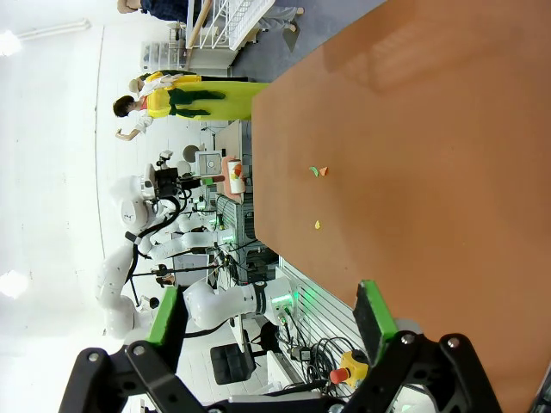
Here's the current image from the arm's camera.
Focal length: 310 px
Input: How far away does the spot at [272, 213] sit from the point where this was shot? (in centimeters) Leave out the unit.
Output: 119.4
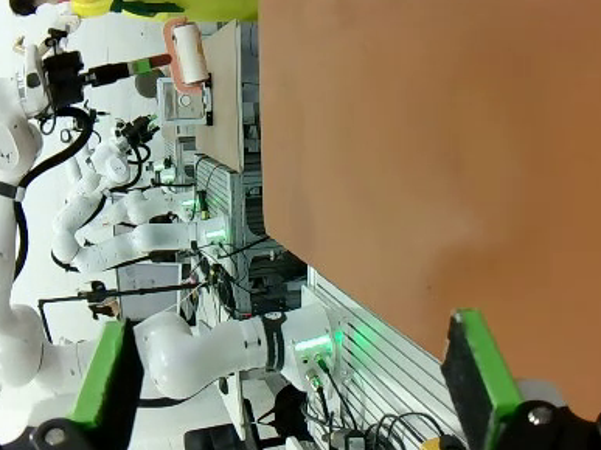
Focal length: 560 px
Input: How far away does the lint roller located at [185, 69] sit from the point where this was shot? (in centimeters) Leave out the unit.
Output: 94.6
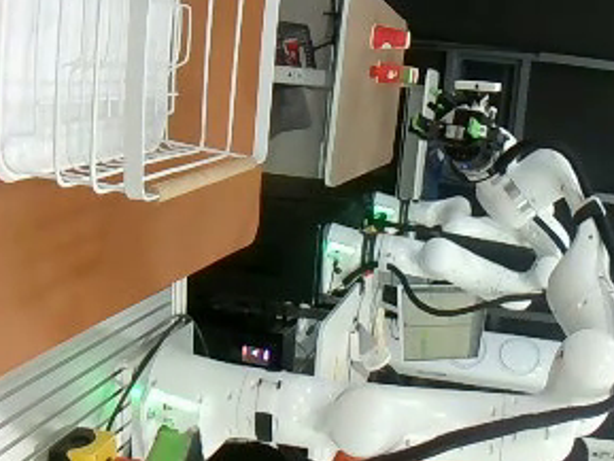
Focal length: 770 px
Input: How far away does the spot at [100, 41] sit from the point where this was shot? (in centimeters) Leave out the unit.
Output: 71.0
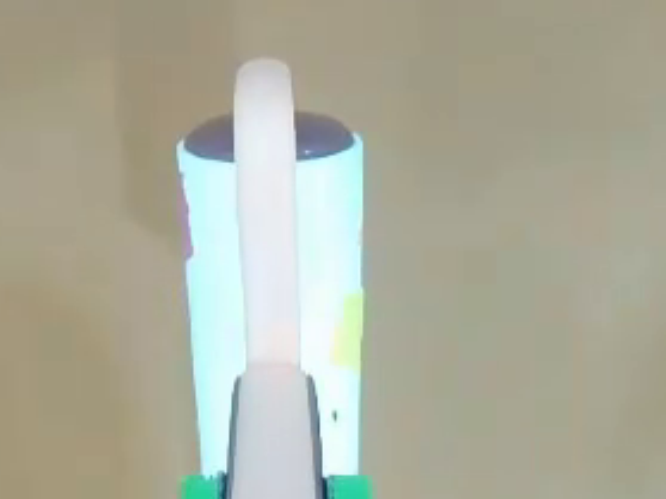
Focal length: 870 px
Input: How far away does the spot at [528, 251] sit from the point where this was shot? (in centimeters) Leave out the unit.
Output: 39.8
